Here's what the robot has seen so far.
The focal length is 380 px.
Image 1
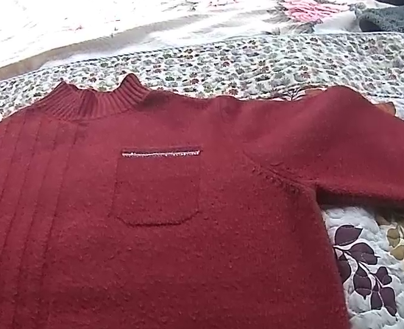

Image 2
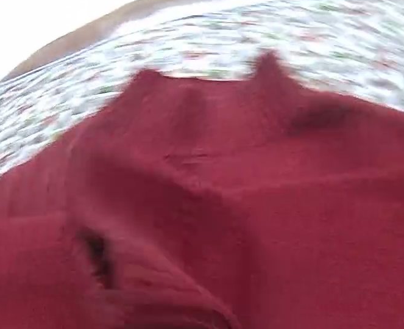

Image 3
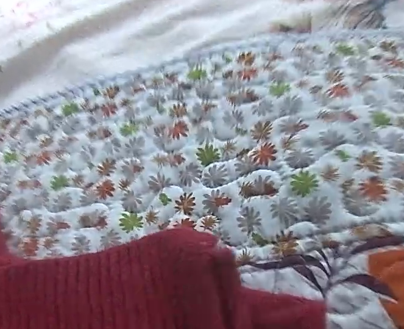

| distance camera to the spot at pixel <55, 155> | 25.3 cm |
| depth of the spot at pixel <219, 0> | 31.6 cm |
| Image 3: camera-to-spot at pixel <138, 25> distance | 32.5 cm |
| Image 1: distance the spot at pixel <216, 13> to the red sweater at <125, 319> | 58.9 cm |
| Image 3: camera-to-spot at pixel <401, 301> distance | 13.2 cm |
